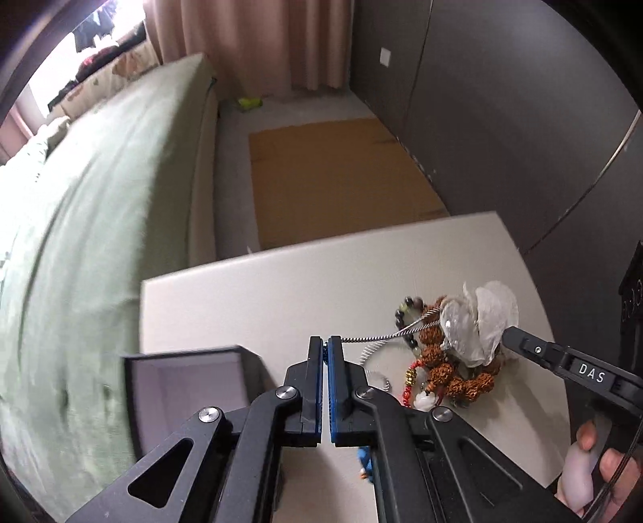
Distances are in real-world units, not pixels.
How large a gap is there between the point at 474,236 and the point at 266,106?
139.6cm

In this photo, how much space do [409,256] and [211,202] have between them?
0.645 meters

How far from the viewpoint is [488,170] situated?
1.822ft

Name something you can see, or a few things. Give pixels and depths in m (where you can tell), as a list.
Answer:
- open dark jewelry box (189, 386)
- dark wardrobe (502, 100)
- silver coiled chain (377, 341)
- white table (280, 289): 0.220 m
- white petal flower ornament (477, 321): 0.176 m
- green-covered bed (101, 200)

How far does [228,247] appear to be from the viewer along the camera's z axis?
75.0 cm

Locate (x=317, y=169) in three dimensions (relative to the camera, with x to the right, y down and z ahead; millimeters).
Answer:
(-22, -427, 893)

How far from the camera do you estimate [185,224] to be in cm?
42.9

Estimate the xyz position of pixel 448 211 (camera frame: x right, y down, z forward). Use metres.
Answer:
(0.465, -0.254, 0.812)

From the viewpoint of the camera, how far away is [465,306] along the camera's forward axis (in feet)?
0.600

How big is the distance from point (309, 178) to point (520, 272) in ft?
2.627

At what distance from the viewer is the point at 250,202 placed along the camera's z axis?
827mm

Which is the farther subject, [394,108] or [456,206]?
[394,108]

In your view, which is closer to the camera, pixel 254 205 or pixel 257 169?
pixel 254 205

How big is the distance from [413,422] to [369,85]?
4.744 feet

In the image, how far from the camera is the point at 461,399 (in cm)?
17.1

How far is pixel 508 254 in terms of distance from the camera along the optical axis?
0.233 meters

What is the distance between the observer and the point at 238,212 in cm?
80.9

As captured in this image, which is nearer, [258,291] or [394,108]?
[258,291]
